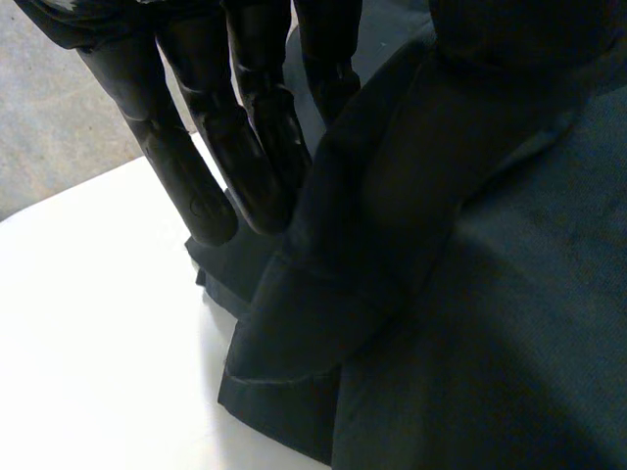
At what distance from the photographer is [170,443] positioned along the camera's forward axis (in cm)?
30.6

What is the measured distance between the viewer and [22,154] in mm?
561

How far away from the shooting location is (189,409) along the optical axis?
1.060 ft

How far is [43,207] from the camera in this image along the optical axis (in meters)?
0.573

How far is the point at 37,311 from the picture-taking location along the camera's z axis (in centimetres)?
42.4

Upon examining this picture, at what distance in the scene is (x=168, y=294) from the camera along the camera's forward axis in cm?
41.4

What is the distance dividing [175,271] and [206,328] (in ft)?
0.303

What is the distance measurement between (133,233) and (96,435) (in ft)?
0.816

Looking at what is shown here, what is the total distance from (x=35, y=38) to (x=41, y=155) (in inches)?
6.26

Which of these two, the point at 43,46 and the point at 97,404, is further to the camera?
the point at 43,46

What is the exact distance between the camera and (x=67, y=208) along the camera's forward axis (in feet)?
1.812

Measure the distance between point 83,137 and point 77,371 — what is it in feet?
1.224

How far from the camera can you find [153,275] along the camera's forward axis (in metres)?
0.436

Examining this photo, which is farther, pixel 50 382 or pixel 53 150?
pixel 53 150

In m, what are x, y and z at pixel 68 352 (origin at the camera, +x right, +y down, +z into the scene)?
(-0.245, 0.114, 0.380)

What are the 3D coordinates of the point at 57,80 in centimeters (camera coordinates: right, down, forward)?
(-36.1, -22.1, 53.4)

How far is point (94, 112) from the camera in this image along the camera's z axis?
0.566 m

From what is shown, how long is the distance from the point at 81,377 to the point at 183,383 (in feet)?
0.342

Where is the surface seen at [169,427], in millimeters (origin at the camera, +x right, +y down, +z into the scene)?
(-119, 156, 315)

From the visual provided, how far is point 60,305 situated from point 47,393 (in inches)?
4.25

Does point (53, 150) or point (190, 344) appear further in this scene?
point (53, 150)
